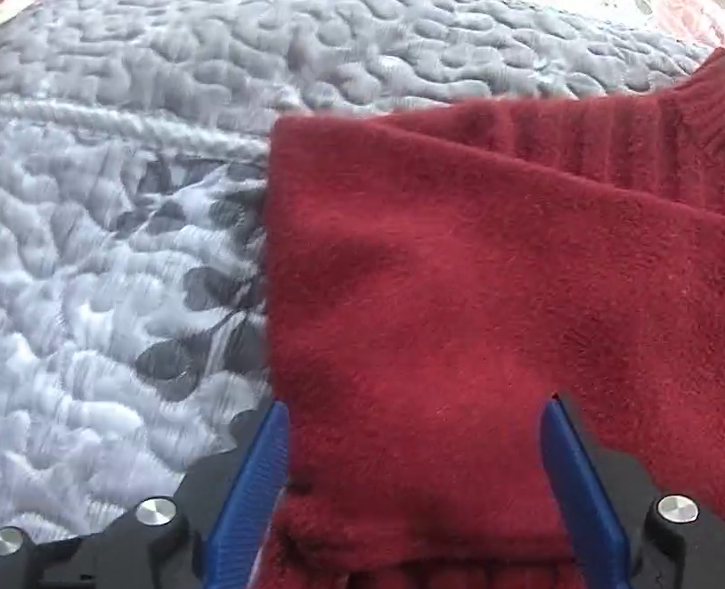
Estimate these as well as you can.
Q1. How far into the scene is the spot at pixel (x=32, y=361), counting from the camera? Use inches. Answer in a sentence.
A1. The camera sees the spot at pixel (x=32, y=361) at a depth of 7.0 in.

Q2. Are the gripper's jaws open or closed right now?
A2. The gripper is open, with a wide gap between its two jaws.

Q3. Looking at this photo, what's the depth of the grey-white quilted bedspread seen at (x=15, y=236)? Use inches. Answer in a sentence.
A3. The distance between the lens and the grey-white quilted bedspread seen at (x=15, y=236) is 8.0 in.

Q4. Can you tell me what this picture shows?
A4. A folded red knitted garment lies on a shiny grey-white quilted bedspread with a dark leaf pattern, with two blue-padded gripper jaws reaching in from the bottom of the view.

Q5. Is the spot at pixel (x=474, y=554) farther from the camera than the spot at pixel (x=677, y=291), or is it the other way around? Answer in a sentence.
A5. Of the spot at pixel (x=474, y=554) and the spot at pixel (x=677, y=291), the camera is farther from the spot at pixel (x=677, y=291).

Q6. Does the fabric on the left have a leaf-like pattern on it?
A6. Yes, it has dark grey leaf shapes on it.

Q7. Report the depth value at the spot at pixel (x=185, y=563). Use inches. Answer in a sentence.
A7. The range from the camera to the spot at pixel (x=185, y=563) is 2.8 in.

